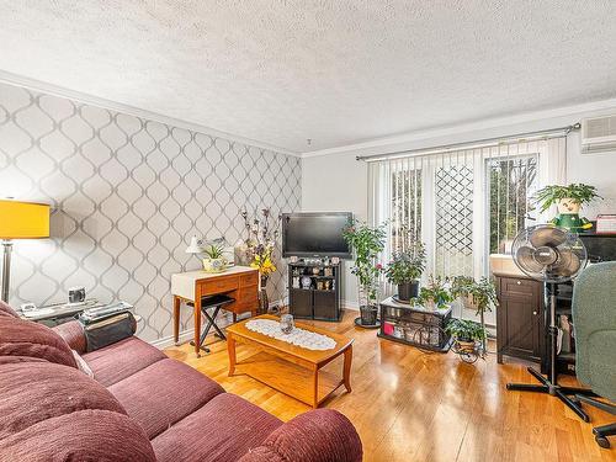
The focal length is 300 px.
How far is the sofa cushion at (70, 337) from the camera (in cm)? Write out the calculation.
Endpoints: (58, 325), (85, 352)
Actual size ≈ 24.8 cm
Size in the image = √((85 − 58)² + (352 − 325)²) = 38 px
Distance = focal length × actual size / size in the image = 300 × 24.8 / 38 = 195.8 cm
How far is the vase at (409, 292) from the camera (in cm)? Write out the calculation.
Endpoints: (397, 291), (418, 291)
Actual size ≈ 23.4 cm
Size in the image = 418 − 397 = 21 px
Distance = focal length × actual size / size in the image = 300 × 23.4 / 21 = 334.3 cm
